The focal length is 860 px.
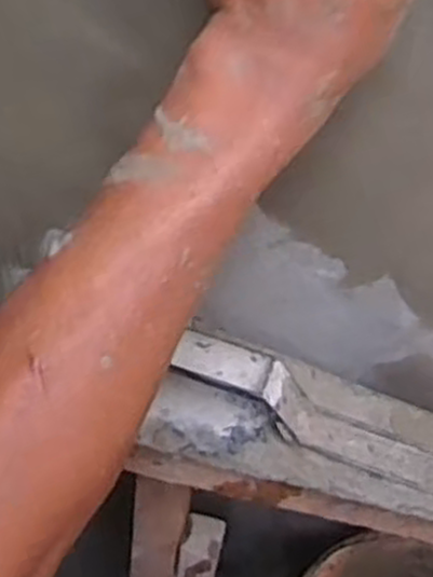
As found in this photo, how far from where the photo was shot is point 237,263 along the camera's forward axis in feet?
1.818

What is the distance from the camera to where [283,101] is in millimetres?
302

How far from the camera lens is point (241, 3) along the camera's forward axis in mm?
300

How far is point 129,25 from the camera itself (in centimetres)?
41.7

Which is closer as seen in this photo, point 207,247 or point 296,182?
point 207,247

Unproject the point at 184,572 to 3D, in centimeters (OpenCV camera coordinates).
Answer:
(-2.8, 24.6, 73.7)

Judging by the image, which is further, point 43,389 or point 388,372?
point 388,372

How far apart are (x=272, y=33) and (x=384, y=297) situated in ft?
0.915

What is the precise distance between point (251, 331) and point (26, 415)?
339mm

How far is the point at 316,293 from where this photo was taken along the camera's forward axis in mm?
560

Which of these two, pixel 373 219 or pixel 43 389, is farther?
pixel 373 219

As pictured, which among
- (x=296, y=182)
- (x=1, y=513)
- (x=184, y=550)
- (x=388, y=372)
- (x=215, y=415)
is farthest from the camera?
(x=184, y=550)

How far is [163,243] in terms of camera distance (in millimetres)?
296

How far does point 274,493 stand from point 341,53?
359 millimetres

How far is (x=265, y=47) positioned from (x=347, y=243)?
22.5 cm

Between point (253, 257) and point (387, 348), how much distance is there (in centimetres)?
12.4

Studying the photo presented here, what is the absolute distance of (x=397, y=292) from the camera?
0.538m

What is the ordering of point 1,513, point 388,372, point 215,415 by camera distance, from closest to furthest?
point 1,513 < point 215,415 < point 388,372

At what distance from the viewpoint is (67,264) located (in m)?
0.299

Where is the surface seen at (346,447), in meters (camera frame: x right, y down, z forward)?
(0.084, 0.103, 0.552)

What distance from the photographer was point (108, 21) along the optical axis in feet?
1.373

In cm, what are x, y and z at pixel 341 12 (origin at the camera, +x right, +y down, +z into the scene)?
(4.2, -9.2, 28.9)

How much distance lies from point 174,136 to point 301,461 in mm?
302
